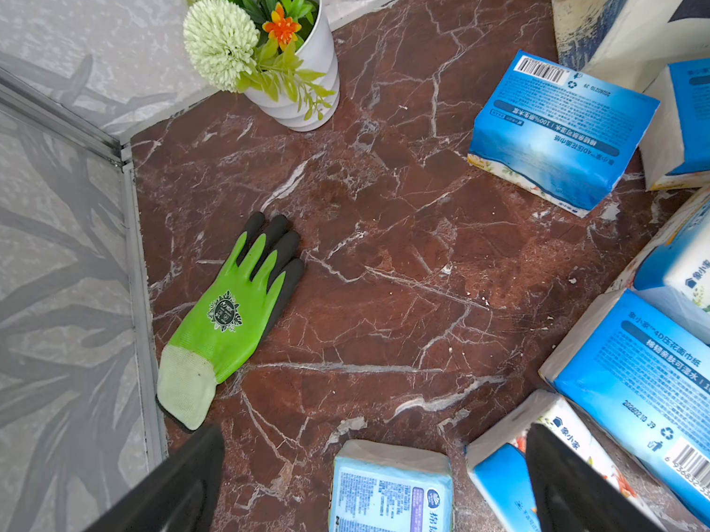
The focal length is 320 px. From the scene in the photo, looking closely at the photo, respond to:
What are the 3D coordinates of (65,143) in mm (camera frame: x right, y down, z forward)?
(-425, -170, 498)

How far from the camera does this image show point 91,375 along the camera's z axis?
42.2 centimetres

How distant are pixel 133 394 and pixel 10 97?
1.261ft

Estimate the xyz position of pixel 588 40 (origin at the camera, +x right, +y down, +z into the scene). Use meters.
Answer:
(0.244, -0.221, 0.310)

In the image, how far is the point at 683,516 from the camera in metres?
0.24

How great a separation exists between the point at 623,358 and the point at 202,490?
270 millimetres

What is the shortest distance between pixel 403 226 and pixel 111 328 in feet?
1.40

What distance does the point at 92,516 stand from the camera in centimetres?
37.3

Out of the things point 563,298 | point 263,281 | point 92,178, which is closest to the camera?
point 563,298

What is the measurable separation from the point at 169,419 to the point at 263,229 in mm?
236

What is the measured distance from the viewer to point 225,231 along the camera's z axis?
0.43 metres

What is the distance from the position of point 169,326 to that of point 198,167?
0.21 meters

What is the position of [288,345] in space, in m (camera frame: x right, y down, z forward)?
(-0.074, 0.085, 0.370)

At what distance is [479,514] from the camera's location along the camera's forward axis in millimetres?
284

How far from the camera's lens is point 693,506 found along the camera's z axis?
0.19 meters

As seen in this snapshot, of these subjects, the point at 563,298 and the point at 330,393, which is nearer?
the point at 563,298

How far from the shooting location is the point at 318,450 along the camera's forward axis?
33.7cm

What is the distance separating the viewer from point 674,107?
0.812ft

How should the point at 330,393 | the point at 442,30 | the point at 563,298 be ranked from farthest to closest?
the point at 442,30
the point at 330,393
the point at 563,298

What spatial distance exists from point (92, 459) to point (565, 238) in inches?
22.72

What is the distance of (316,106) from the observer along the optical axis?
30.2 cm

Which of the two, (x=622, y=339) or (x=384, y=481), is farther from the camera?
(x=384, y=481)

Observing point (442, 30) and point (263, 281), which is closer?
point (263, 281)
